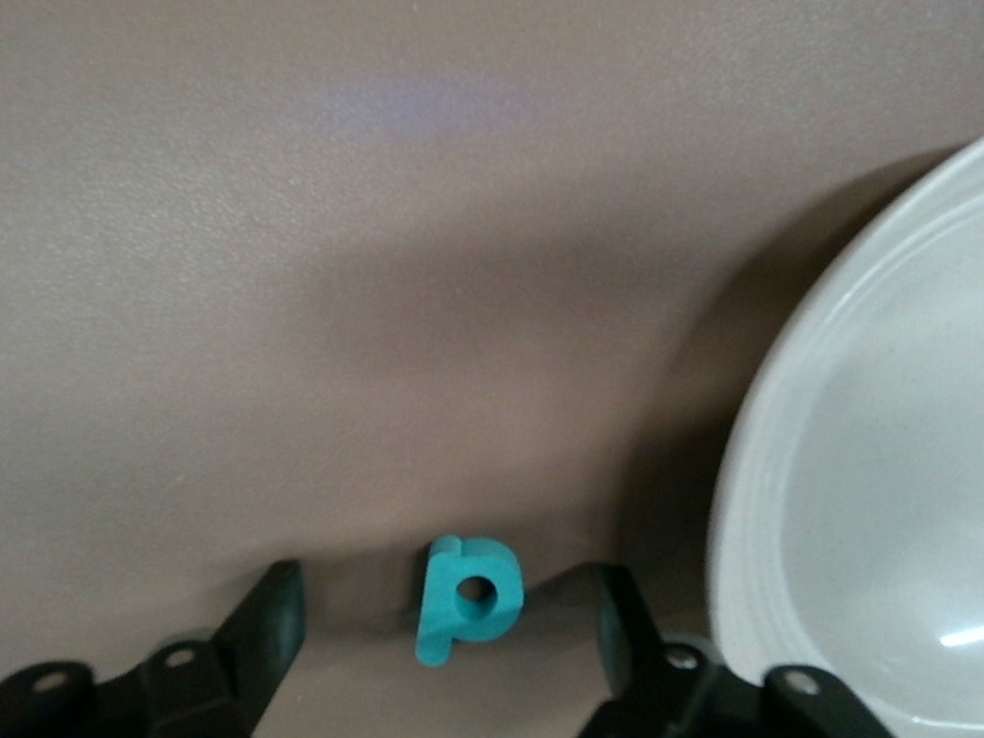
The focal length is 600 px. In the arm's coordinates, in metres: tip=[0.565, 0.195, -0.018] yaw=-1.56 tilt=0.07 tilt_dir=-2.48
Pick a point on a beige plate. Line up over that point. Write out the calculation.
Beige plate: at (831, 508)
Spot straight below the gripper: (456, 588)
Error right in the image ≈ 0.093 m
Error up in the image ≈ 0.028 m
Image right, in the arm's axes = (cos(yaw), sin(yaw)) = (cos(-1.56), sin(-1.56)) = (0.011, -1.000)
Image up, in the arm's axes = (-sin(yaw), cos(yaw)) = (1.000, 0.011)
Move = error right × image right + error up × image up = 0.093 × (0.011, -1.000) + 0.028 × (1.000, 0.011) = (0.029, -0.093) m
Goal = tip + move = (0.565, 0.195) + (0.029, -0.093) = (0.594, 0.102) m
Length of the move = √(0.029² + (-0.093)²) = 0.097 m
Lined up before the move (within 0.02 m)? 0.097 ≥ 0.02, so no
